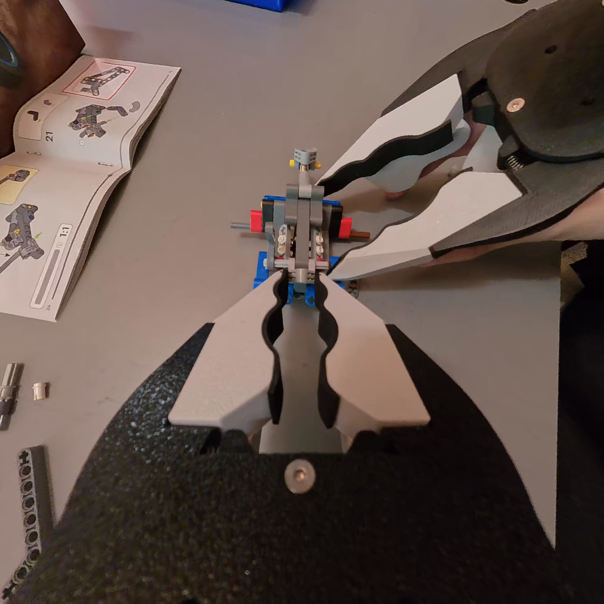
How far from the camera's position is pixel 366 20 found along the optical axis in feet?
0.951

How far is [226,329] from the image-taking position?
0.094 metres

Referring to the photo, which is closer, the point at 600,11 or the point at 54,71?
the point at 600,11

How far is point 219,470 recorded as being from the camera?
2.00 inches

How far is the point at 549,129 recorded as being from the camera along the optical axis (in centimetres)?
10.2

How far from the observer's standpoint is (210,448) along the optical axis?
60mm

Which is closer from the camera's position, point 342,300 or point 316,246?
point 342,300

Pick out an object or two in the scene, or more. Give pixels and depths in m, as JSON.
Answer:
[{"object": "grey table", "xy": [212, 98], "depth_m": 0.246}, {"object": "open instruction booklet", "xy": [81, 163], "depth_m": 0.215}]

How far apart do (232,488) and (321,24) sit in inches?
16.71

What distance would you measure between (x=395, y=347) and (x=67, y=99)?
34.2 cm

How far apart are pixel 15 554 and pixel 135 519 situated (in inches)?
7.01

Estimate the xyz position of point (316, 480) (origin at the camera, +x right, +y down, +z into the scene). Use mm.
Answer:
(3, 35, 50)

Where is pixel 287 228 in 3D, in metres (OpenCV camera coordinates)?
(-0.009, -0.048, 0.166)

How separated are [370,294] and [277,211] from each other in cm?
8.7

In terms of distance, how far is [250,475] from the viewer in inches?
1.97

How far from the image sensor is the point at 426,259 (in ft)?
0.431

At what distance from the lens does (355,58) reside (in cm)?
26.8

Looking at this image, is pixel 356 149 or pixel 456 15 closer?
pixel 356 149
